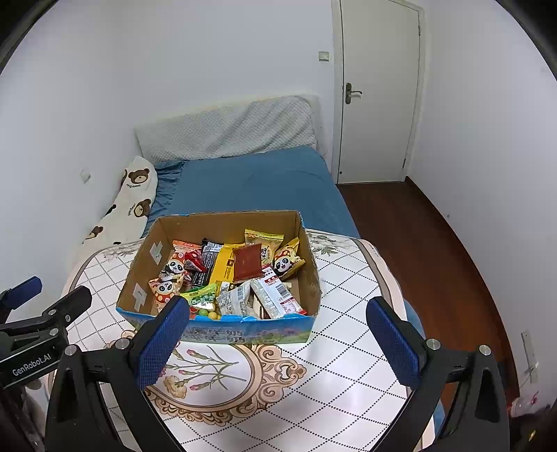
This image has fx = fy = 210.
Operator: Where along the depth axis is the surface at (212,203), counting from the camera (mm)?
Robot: 1184 millimetres
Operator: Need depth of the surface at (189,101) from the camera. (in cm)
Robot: 131.2 centimetres
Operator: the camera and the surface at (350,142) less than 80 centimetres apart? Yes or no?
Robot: no
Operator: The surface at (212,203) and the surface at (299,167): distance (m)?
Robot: 0.622 metres
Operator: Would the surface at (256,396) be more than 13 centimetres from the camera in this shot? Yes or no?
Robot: yes
